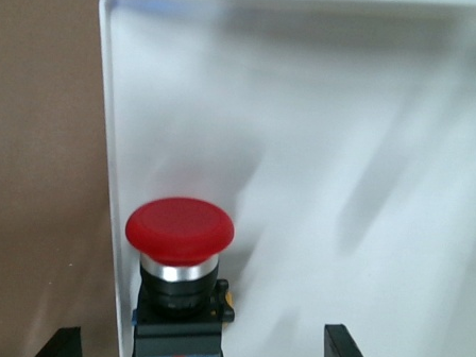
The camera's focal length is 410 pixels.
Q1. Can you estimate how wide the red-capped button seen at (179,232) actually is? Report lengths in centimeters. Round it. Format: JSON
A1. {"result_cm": 4}

